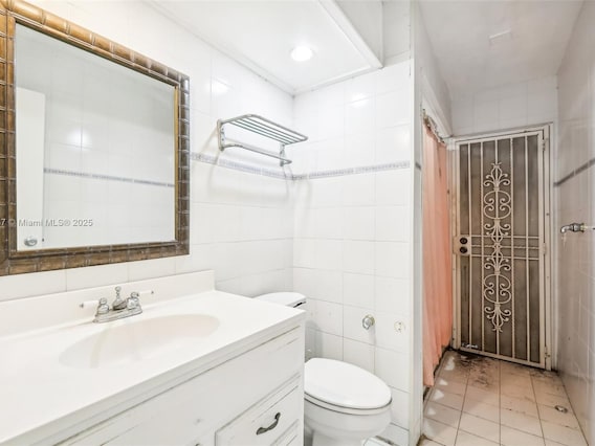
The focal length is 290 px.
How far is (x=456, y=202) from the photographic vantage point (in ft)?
9.34

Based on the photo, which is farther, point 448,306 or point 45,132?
point 448,306

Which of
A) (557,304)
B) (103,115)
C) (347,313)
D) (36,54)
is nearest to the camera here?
(36,54)

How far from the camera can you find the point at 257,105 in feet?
5.60

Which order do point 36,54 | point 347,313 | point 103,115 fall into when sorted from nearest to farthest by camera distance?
point 36,54
point 103,115
point 347,313

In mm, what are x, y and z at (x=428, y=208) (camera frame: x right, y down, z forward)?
(926, -99, 2081)

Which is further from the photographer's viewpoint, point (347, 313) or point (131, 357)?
point (347, 313)

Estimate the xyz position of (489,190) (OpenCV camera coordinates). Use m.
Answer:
(1.76, -0.30, 2.71)

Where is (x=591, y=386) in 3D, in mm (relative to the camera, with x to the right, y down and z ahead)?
(1509, 843, 1529)

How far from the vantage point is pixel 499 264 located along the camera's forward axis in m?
2.69

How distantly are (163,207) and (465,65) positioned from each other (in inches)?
97.8

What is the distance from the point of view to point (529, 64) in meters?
2.28

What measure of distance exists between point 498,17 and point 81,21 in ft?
7.14

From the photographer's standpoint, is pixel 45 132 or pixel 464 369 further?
pixel 464 369

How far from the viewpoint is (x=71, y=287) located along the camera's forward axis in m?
0.96

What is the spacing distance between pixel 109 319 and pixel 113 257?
23 centimetres

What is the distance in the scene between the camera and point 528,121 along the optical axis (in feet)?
8.33

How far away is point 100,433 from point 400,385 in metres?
1.44

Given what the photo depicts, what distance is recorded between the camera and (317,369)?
4.98ft

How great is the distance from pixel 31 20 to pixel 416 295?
1907 millimetres

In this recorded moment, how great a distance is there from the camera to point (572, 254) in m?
1.96

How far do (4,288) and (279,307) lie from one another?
2.74ft

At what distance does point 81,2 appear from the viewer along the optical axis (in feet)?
3.30
